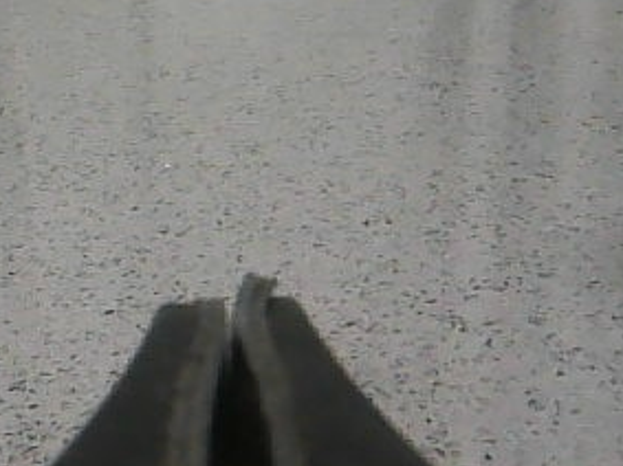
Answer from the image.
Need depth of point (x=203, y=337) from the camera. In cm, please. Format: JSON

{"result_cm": 10.3}

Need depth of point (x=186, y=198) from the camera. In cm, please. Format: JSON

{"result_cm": 36.7}

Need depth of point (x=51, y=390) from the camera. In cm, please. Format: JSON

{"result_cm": 27.3}

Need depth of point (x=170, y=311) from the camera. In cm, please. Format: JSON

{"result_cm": 11.1}

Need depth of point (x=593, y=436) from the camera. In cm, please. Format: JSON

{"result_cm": 25.2}

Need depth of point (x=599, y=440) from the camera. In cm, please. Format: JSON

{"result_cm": 25.1}

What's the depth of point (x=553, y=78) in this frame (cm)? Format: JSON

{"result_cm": 45.3}

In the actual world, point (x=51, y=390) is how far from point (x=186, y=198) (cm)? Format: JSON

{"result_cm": 10.9}

